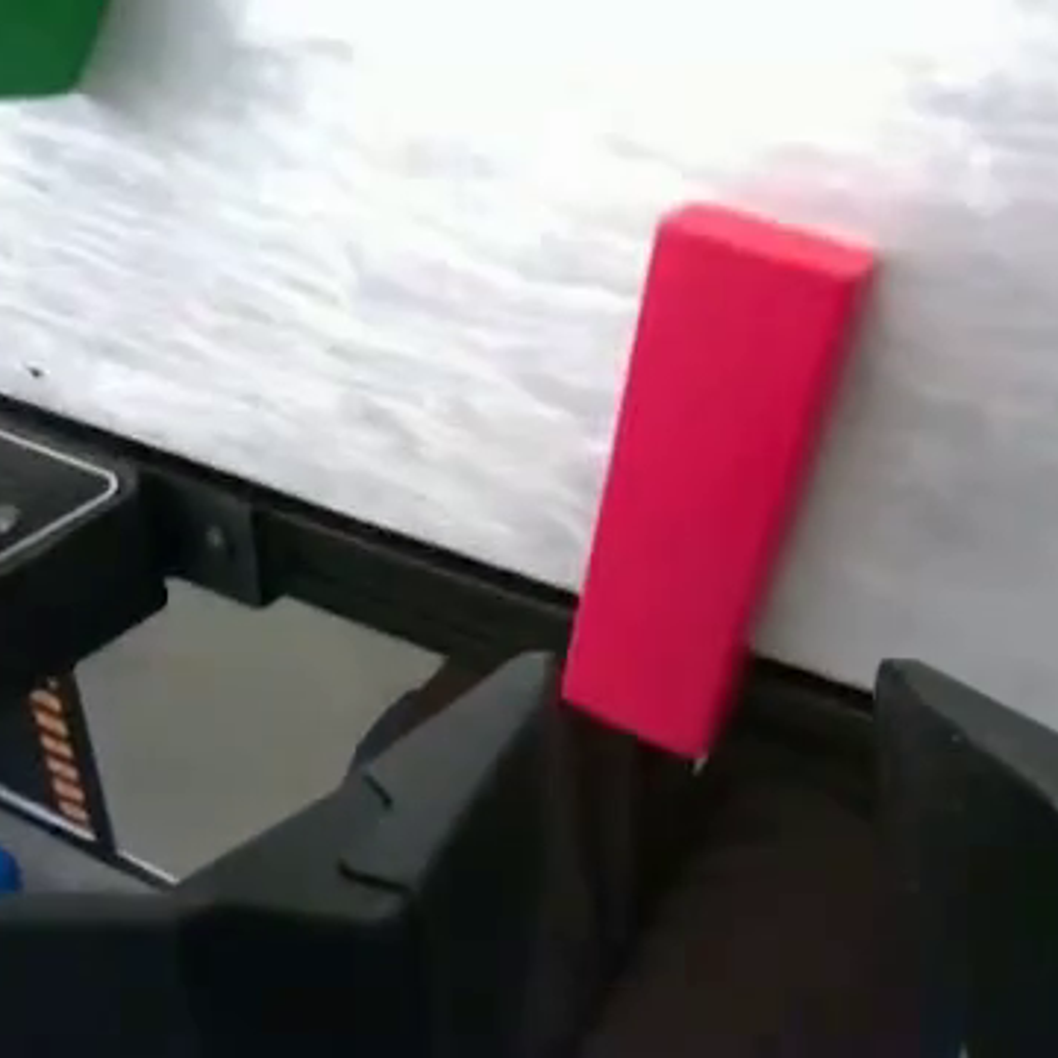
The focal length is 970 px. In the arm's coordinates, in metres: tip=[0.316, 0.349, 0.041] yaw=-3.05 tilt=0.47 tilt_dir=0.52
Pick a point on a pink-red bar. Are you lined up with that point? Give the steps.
Pink-red bar: pixel (712, 474)
Spot straight below the gripper: (825, 534)
Gap right in the image ≈ -0.013 m
Gap up in the image ≈ 0.014 m
Image right, in the arm's axes = (cos(yaw), sin(yaw)) = (cos(-3.05), sin(-3.05)) = (-0.996, -0.091)
Image up, in the arm's axes = (-sin(yaw), cos(yaw)) = (0.091, -0.996)
Move = gap right * image right + gap up * image up = -0.013 * (-0.996, -0.091) + 0.014 * (0.091, -0.996) = (0.014, -0.013) m
Target = tip + move = (0.316, 0.349) + (0.014, -0.013) = (0.330, 0.336) m
Length of the move = sqrt(0.014^2 + (-0.013)^2) = 0.019 m
Lined up (within 0.02 m)? 0.019 < 0.02, so yes
